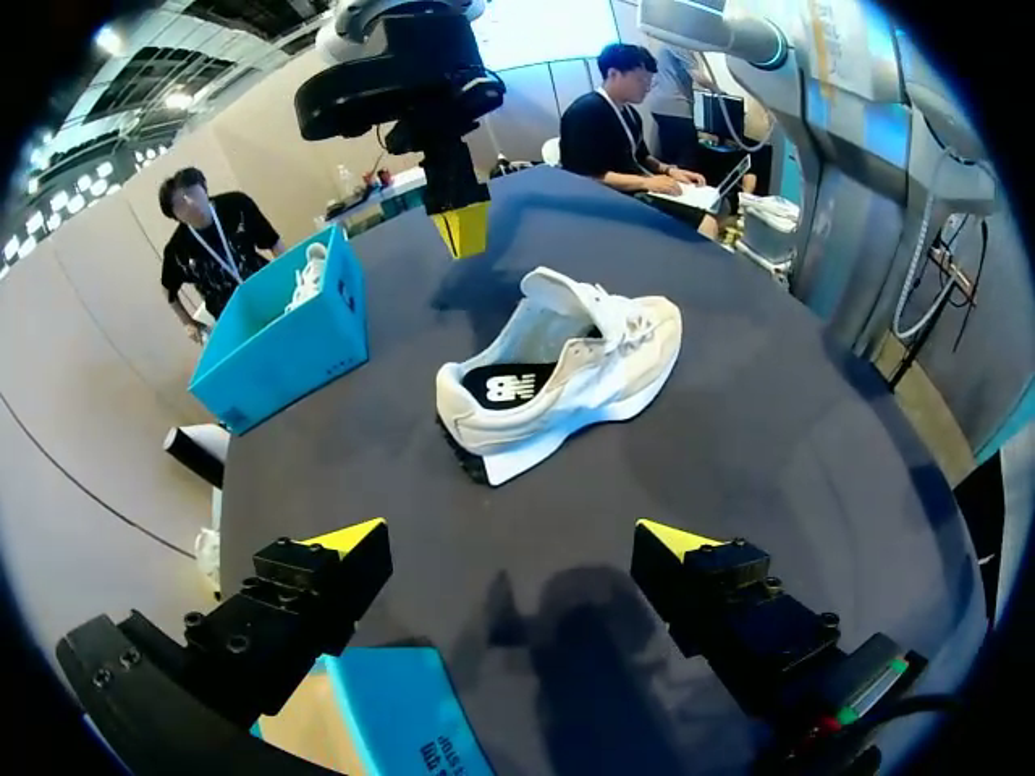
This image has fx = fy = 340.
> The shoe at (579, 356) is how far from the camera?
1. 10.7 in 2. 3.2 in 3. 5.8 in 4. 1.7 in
1. 10.7 in
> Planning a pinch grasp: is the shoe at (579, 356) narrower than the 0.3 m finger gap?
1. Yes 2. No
1. Yes
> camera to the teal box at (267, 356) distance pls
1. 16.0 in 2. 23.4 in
1. 16.0 in
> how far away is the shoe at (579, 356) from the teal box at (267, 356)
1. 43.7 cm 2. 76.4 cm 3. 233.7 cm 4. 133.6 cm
1. 43.7 cm
